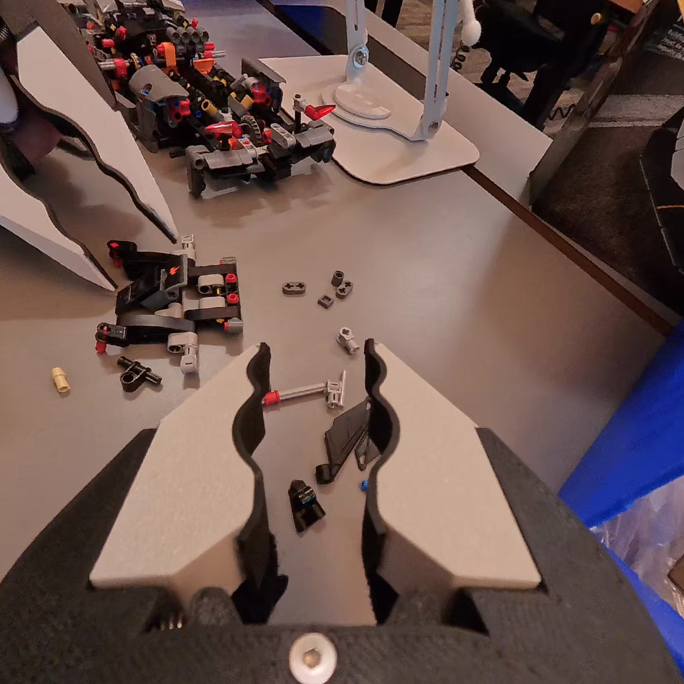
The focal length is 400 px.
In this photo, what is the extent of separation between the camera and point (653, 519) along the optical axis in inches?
5.99

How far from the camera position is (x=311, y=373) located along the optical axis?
0.744 feet

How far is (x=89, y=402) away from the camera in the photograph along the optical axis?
0.184 metres

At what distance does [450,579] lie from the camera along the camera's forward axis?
6.0cm

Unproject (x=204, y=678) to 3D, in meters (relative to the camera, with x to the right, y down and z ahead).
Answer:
(-0.016, 0.040, 0.042)

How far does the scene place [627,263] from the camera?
362 mm

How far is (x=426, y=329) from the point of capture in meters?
0.272

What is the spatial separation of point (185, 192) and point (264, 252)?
8.0cm

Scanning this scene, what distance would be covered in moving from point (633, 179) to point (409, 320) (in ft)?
0.722

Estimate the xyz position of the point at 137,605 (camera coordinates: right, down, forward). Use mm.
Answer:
(-30, 39, 53)

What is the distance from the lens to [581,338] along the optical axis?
303mm

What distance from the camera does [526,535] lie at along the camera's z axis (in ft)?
0.223

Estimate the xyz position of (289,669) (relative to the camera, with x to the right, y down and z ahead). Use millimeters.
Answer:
(-6, 40, 44)

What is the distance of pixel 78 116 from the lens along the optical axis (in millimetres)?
200
